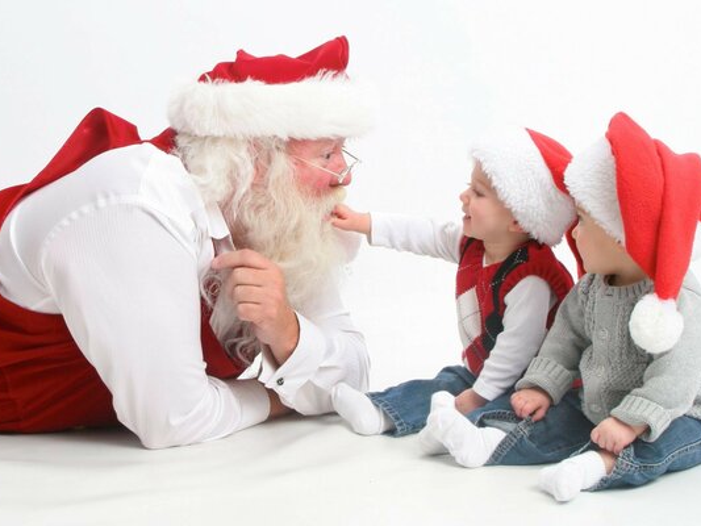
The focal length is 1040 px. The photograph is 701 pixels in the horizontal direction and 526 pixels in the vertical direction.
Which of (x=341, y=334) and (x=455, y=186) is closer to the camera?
(x=341, y=334)

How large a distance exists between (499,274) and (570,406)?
0.42 metres

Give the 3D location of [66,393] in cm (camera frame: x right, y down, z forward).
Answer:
(-76, 35, 280)

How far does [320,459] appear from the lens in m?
2.58

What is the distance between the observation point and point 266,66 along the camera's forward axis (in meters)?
2.89

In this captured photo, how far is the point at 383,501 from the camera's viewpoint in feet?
7.44

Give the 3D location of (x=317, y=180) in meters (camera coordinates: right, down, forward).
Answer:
(-0.09, -0.23, 2.92)

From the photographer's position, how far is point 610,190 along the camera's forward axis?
2400 mm

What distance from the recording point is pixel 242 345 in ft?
9.81

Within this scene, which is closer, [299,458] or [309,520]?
[309,520]

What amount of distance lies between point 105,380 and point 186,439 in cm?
27

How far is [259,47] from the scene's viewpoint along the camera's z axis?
16.5 feet

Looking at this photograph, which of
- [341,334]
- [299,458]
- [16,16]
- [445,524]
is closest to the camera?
[445,524]

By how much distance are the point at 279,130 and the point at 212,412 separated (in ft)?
2.52

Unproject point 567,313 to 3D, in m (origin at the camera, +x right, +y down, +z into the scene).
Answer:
(0.55, 0.13, 2.65)

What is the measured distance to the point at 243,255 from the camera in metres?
2.75

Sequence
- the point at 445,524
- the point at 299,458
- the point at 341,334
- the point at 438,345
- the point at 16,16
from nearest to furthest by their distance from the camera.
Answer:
1. the point at 445,524
2. the point at 299,458
3. the point at 341,334
4. the point at 438,345
5. the point at 16,16

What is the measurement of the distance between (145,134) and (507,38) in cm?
183

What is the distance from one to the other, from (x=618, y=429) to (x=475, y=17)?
322cm

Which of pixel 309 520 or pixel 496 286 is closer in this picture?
pixel 309 520

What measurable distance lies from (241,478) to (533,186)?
3.43ft

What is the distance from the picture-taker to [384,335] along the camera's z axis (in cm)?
424

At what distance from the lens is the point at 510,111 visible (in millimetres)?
5064
